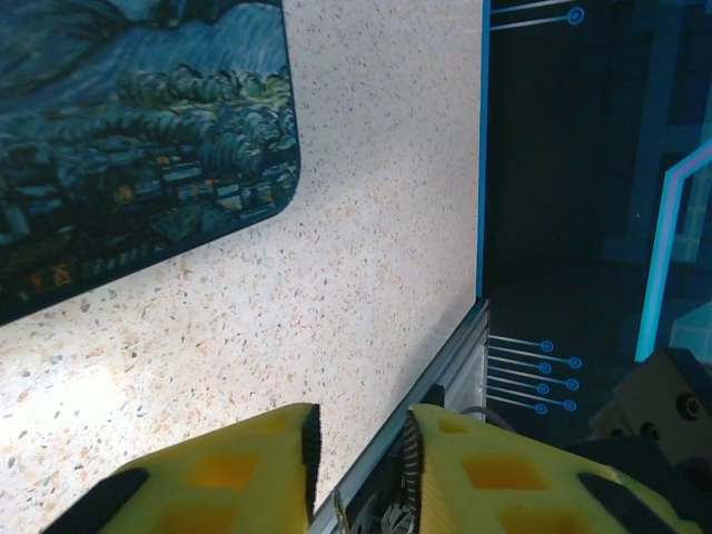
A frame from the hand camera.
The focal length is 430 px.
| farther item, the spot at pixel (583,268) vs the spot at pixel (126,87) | the spot at pixel (583,268) |
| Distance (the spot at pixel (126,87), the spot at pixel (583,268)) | 605 mm |
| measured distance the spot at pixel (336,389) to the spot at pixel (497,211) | 409 mm |
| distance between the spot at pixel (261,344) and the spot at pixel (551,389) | 562 mm |
